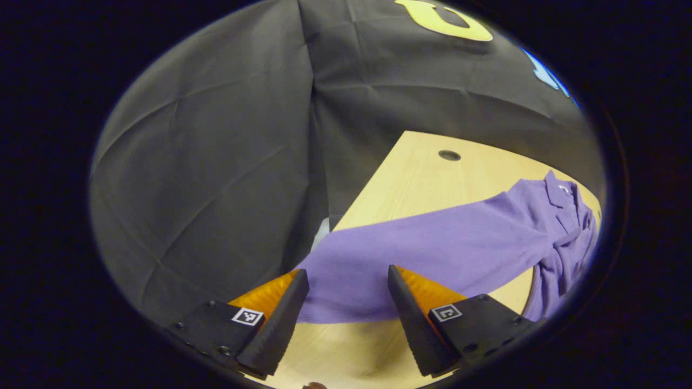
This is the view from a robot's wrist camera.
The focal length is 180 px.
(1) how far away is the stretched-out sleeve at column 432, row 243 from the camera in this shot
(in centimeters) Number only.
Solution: 18.0
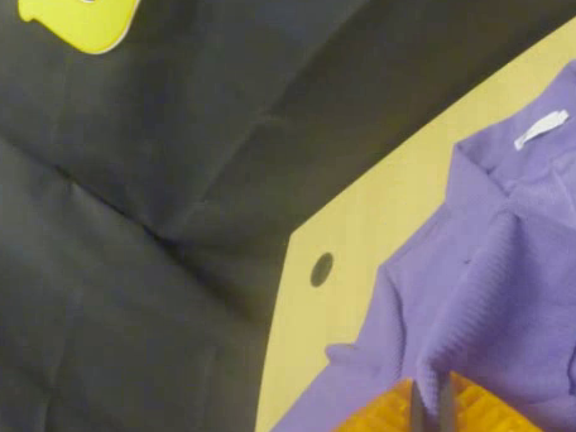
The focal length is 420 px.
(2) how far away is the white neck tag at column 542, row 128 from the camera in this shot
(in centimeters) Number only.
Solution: 28.8
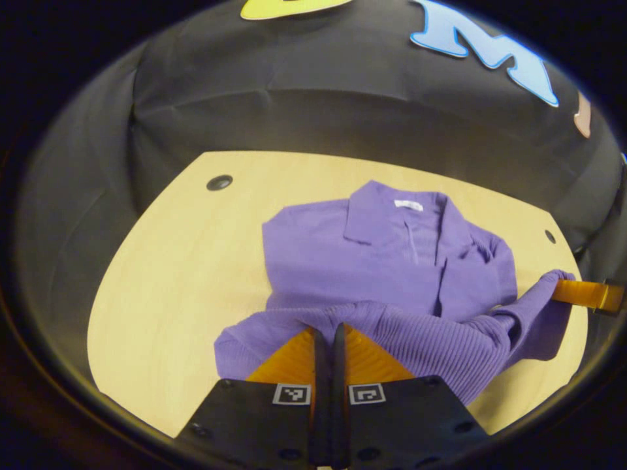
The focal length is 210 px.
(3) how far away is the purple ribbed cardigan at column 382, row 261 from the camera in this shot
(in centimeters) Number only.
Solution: 26.4
